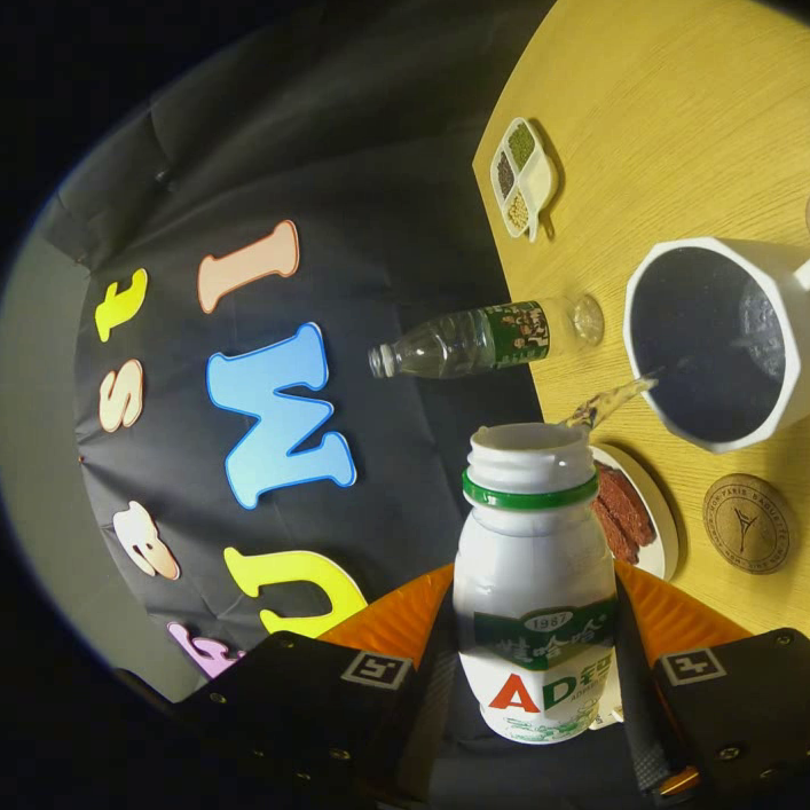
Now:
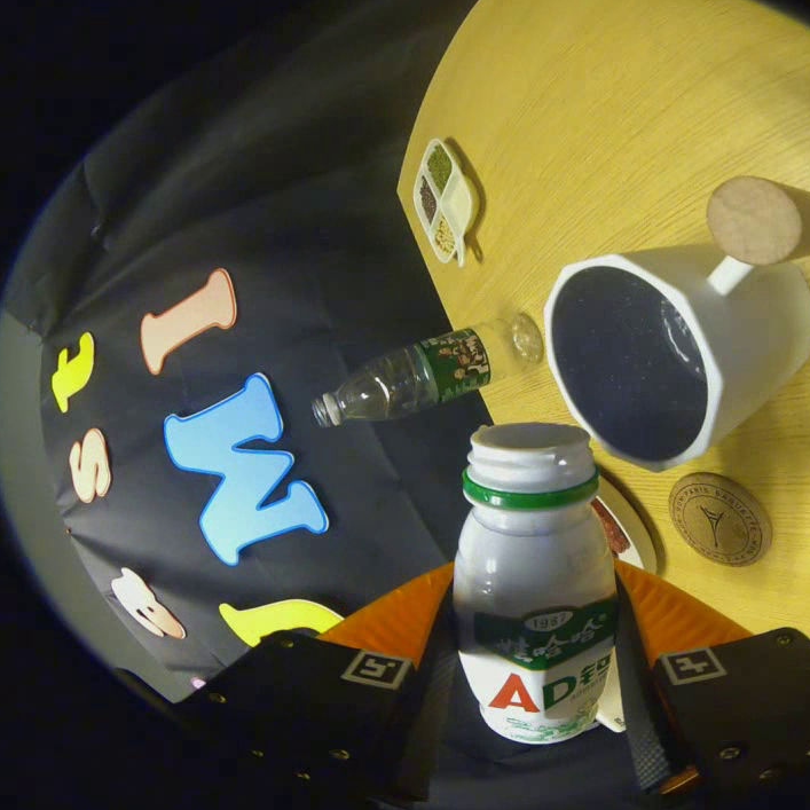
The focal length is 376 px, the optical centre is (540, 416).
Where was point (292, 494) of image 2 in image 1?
[325, 444]
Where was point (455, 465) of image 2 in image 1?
hidden
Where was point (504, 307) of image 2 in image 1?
[571, 286]
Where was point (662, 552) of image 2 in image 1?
[685, 551]
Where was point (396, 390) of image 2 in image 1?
[454, 350]
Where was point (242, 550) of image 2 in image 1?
[262, 495]
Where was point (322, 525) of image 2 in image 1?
[349, 478]
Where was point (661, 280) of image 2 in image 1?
[753, 265]
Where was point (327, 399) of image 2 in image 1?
[384, 350]
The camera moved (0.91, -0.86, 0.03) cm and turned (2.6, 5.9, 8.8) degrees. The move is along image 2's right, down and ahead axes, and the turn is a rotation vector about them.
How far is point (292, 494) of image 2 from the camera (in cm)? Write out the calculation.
Match in image 1: (325, 444)
Lens distortion: too large to triangulate
Estimated depth: about 57.7 cm
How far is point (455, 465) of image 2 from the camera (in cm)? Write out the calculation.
Match in image 1: hidden, so can't triangulate
Estimated depth: about 66.6 cm
